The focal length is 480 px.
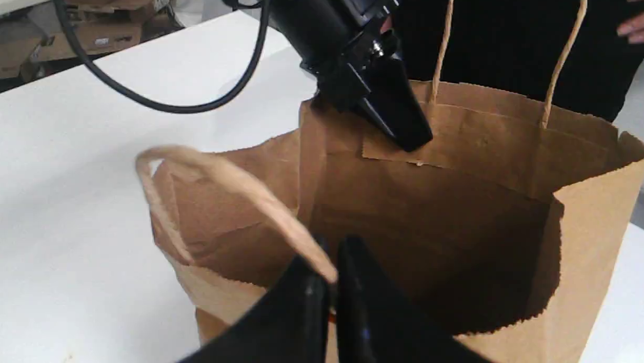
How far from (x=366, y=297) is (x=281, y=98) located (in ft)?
2.208

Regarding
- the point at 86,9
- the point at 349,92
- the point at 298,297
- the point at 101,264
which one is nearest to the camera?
the point at 298,297

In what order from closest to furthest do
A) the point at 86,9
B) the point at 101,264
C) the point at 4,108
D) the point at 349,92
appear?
1. the point at 349,92
2. the point at 101,264
3. the point at 4,108
4. the point at 86,9

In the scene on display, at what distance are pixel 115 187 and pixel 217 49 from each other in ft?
1.157

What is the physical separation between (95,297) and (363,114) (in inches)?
14.28

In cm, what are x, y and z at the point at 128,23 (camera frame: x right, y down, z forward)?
(-68.6, -55.9, 168.8)

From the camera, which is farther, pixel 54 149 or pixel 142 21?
pixel 142 21

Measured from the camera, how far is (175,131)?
69.0cm

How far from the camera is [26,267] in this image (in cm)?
53.1

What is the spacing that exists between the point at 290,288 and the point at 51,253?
54.5cm

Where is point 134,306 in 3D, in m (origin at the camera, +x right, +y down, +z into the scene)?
(-0.186, 0.124, 0.491)

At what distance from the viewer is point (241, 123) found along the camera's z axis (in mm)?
698

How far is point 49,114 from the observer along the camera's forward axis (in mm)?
731

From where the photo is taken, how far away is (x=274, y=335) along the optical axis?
0.235 ft

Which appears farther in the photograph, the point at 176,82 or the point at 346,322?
the point at 176,82

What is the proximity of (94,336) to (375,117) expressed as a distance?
0.356 meters

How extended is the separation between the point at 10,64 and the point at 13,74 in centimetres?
6.9

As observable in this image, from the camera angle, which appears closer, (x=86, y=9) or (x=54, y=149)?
(x=54, y=149)

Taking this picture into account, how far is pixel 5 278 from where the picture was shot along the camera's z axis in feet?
1.714

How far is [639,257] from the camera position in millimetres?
504

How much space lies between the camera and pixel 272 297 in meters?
0.085

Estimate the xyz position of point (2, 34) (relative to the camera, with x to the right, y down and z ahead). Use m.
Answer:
(-1.111, -0.512, 1.670)

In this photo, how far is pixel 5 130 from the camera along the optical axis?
2.321ft
